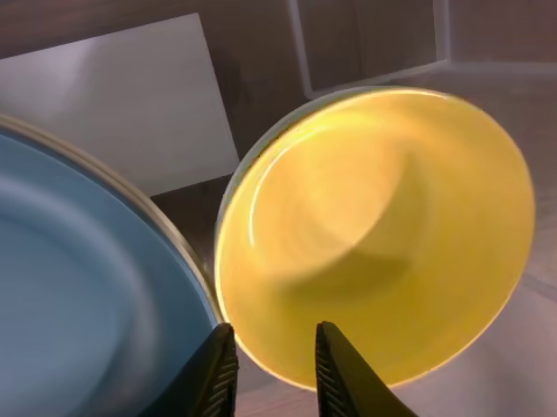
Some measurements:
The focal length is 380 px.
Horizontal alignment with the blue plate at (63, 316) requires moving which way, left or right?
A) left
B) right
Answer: A
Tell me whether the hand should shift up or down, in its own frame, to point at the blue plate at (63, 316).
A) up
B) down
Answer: B
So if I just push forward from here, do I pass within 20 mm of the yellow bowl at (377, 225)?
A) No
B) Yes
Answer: A
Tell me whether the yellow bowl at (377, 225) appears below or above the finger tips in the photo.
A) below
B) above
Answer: B
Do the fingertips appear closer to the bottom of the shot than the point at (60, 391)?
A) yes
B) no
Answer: B
